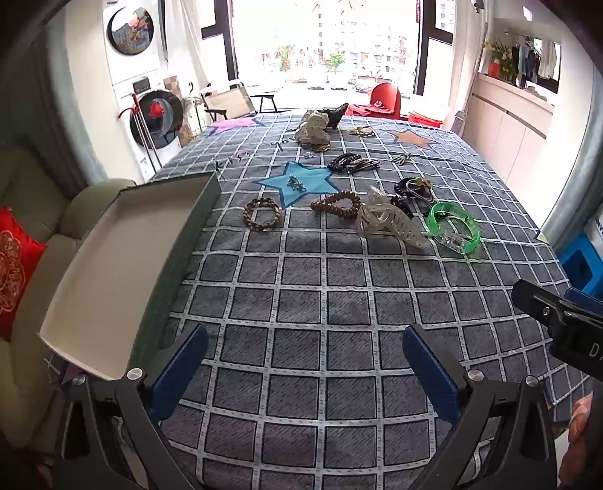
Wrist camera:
Check the photo: how much farther is the spot at pixel 214,329 than the spot at pixel 232,423, in centimetres?
5.3 cm.
How do the spot at pixel 424,168 and the spot at pixel 233,308 compare, which is closer to the camera?
The spot at pixel 233,308.
Which has the larger depth value, the spot at pixel 437,148 or the spot at pixel 384,268?
The spot at pixel 437,148.
How far apart are the spot at pixel 437,148 and the spot at pixel 233,308 in real space, point to point, in centimetres?
54.0 cm.
